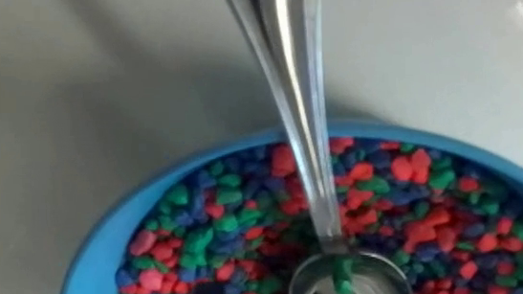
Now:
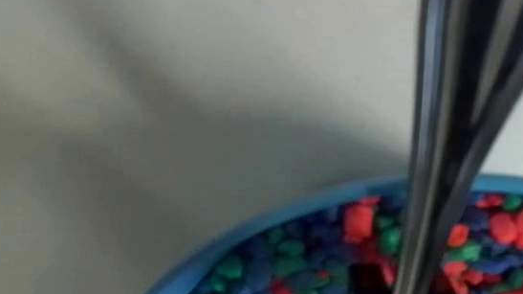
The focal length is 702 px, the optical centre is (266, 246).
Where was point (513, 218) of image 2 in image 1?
[409, 159]
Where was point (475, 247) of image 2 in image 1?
[383, 181]
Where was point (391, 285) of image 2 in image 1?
[310, 214]
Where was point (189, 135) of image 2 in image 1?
[151, 80]
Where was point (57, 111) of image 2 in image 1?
[36, 56]
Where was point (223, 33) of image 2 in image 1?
out of view
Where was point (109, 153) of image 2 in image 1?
[82, 94]
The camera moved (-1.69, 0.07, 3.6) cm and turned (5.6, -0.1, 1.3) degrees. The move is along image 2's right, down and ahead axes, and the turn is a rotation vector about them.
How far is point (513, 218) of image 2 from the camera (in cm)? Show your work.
Same point in image 1: (409, 159)
Lens distortion: small
Corrected for the turn = (409, 159) rotated by (-5.6, 0.1, -1.3) degrees = (408, 225)
Disparity in x = 408 - 513 = -105 px
Pixels from centre = 408 - 266 = 142 px
Depth = (focal length * move right - pixels from centre * move ahead) / disparity = (702 * (-1.69) - 142 * 3.6) / (-105) = (-1186.38 - 511.2) / (-105) = -1697.58 / (-105) = 16.2 cm
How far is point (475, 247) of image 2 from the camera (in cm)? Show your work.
Same point in image 1: (383, 181)
Lens distortion: small
Corrected for the turn = (383, 181) rotated by (-5.6, 0.1, -1.3) degrees = (383, 247)
Disparity in x = 383 - 475 = -92 px
Pixels from centre = 383 - 266 = 117 px
Depth = (focal length * move right - pixels from centre * move ahead) / disparity = (702 * (-1.69) - 117 * 3.6) / (-92) = (-1186.38 - 421.2) / (-92) = -1607.58 / (-92) = 17.5 cm
